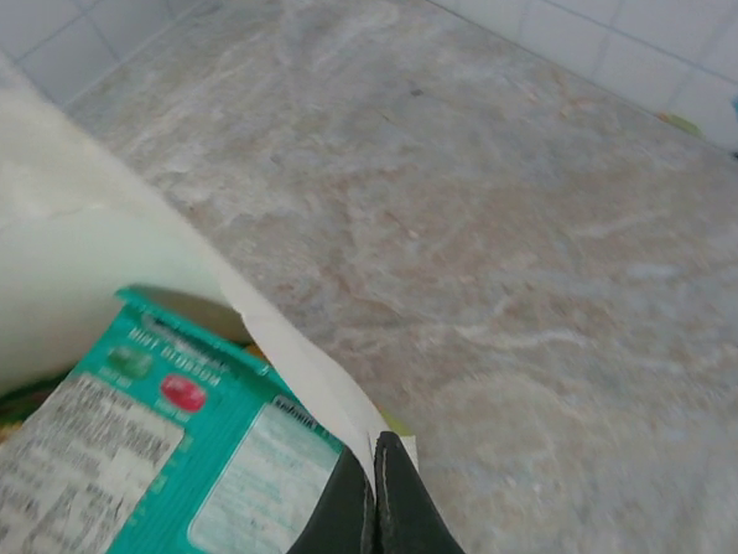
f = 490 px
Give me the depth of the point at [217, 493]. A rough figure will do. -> Roughly 0.17 metres.
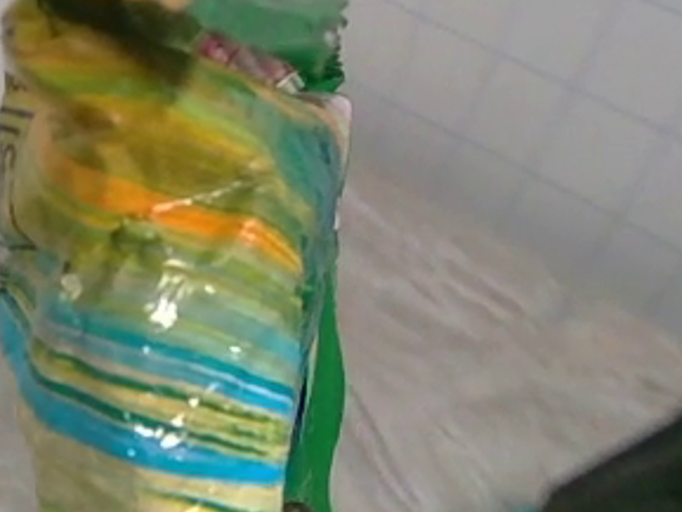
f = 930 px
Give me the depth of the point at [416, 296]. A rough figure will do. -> Roughly 0.72 metres.
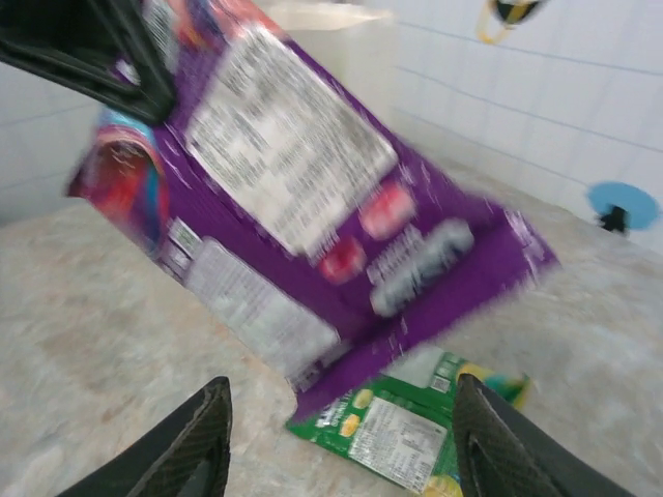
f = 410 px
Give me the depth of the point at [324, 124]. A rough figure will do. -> Roughly 0.13 metres.
